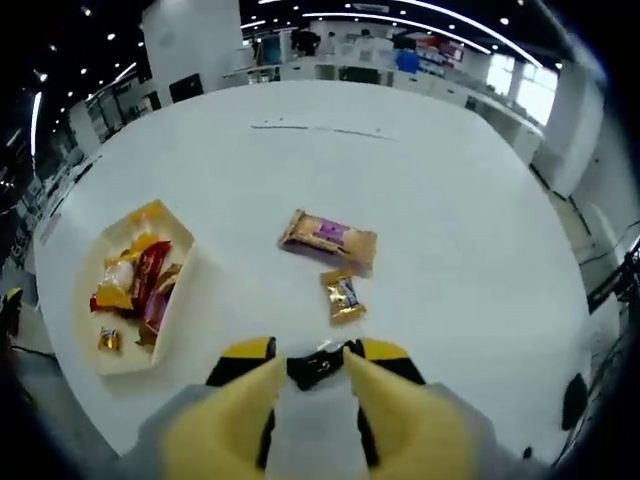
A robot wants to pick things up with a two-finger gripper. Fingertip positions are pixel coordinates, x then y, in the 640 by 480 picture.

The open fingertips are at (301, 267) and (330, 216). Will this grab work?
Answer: Yes

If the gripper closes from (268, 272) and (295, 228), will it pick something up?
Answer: No

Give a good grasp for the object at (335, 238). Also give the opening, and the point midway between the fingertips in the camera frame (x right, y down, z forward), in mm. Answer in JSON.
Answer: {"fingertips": [[319, 272], [352, 225]], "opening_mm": 60, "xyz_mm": [20, 0, 186]}

